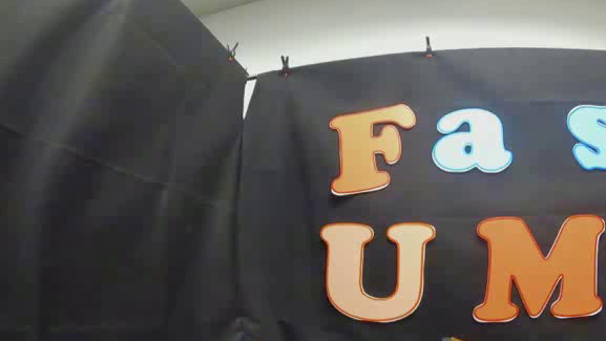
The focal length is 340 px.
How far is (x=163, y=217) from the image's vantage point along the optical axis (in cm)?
73.9

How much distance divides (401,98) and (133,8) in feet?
2.85

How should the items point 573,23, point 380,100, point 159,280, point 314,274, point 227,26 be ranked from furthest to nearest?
point 227,26
point 573,23
point 380,100
point 314,274
point 159,280

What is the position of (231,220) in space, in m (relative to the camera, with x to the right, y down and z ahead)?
(-0.216, 0.166, 0.977)

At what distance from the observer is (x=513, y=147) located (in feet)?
2.61

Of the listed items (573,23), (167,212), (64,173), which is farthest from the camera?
(573,23)

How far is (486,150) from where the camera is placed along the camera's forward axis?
0.83 m

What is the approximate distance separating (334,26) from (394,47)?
42.78 inches

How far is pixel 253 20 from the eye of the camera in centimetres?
246.6

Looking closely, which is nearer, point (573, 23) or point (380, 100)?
point (380, 100)

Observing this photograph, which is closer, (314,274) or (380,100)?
(314,274)

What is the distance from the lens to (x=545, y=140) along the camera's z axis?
2.488 ft

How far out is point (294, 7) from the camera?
2.35m

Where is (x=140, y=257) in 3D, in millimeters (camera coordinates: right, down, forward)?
(-358, 202, 644)

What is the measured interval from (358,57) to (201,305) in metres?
1.08

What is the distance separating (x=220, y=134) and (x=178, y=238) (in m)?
0.41

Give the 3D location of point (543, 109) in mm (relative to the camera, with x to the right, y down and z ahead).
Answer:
(698, -224, 795)

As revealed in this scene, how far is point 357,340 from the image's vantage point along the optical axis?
2.584 ft

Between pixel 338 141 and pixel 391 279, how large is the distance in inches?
19.74

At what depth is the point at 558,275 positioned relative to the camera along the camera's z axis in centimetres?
61.1

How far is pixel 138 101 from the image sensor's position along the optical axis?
2.416 feet

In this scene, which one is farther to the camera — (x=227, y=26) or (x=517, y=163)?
(x=227, y=26)

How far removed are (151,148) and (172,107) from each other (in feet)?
0.54
